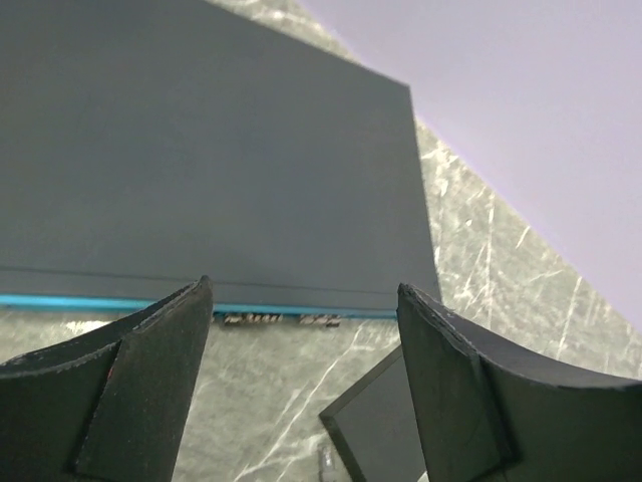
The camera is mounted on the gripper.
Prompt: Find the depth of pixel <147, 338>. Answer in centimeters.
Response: 9.5 cm

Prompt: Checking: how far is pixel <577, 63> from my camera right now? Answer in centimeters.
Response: 43.2 cm

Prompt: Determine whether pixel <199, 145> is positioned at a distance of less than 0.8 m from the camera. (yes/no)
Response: Yes

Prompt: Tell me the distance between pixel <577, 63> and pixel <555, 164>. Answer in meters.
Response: 0.144 m

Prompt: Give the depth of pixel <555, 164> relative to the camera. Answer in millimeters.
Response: 538 mm

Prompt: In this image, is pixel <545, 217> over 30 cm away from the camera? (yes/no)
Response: Yes

